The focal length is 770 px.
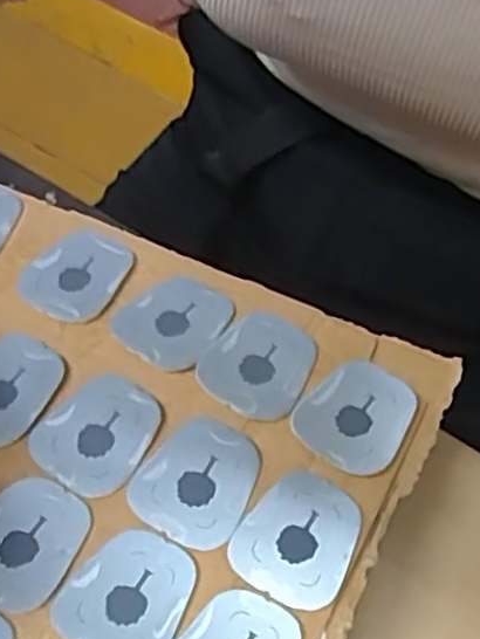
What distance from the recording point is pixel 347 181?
395 mm

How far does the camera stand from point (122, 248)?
29.6 cm

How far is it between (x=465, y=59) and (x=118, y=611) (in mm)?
200

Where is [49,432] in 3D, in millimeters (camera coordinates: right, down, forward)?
(-60, 36, 246)

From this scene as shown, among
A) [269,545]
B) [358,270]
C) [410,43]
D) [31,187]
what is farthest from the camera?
[358,270]

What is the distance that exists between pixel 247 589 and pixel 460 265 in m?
0.236

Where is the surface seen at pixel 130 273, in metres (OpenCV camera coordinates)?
(-0.038, -0.014, 0.289)

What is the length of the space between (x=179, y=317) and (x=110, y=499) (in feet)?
0.234

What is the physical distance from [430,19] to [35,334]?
159 millimetres

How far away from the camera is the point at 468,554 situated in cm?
25.4

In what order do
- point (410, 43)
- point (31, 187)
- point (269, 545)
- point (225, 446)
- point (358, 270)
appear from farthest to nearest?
point (358, 270), point (31, 187), point (410, 43), point (225, 446), point (269, 545)

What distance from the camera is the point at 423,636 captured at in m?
0.241

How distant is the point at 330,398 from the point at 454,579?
7.7 cm

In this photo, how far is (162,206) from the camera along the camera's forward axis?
0.516m

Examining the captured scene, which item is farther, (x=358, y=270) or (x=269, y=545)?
(x=358, y=270)

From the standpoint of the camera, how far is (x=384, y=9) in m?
0.259

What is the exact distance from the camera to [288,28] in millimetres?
288

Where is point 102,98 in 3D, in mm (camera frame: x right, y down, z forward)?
(-234, -367, 1482)

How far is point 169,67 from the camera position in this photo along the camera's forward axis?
1.478 m

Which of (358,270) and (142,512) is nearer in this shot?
(142,512)

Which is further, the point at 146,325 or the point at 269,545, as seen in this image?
the point at 146,325

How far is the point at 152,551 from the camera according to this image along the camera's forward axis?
21.9 centimetres

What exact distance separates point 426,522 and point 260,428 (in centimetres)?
7.2
